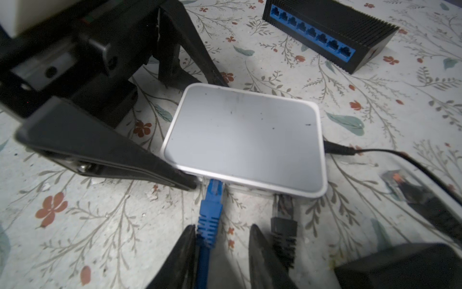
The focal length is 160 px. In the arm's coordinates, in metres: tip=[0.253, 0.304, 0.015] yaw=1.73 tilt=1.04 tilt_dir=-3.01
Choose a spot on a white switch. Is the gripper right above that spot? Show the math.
White switch: pixel (245, 135)
Going straight down, the gripper lands at: (220, 233)
Error right in the picture ≈ 0.016 m
Error up in the picture ≈ 0.053 m
Picture right, in the arm's axes = (cos(yaw), sin(yaw)) = (cos(1.73), sin(1.73)) = (-0.159, 0.987)
Picture up, in the arm's axes = (-sin(yaw), cos(yaw)) = (-0.987, -0.159)
Move = error right × picture right + error up × picture up = 0.016 × (-0.159, 0.987) + 0.053 × (-0.987, -0.159) = (-0.055, 0.007) m
Target = tip + move = (0.253, 0.304) + (-0.055, 0.007) = (0.198, 0.311) m
Distance to move = √((-0.055)² + 0.007²) = 0.055 m
Lined up (within 0.02 m)? 0.055 ≥ 0.02, so no
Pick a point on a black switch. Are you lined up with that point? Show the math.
Black switch: pixel (332, 32)
Going straight down, the gripper lands at: (220, 233)
Error right in the picture ≈ 0.120 m
Error up in the picture ≈ 0.177 m
Picture right, in the arm's axes = (cos(yaw), sin(yaw)) = (cos(1.73), sin(1.73)) = (-0.159, 0.987)
Picture up, in the arm's axes = (-sin(yaw), cos(yaw)) = (-0.987, -0.159)
Move = error right × picture right + error up × picture up = 0.120 × (-0.159, 0.987) + 0.177 × (-0.987, -0.159) = (-0.194, 0.090) m
Target = tip + move = (0.253, 0.304) + (-0.194, 0.090) = (0.059, 0.394) m
Distance to move = √((-0.194)² + 0.090²) = 0.214 m
Lined up (within 0.02 m)? 0.214 ≥ 0.02, so no
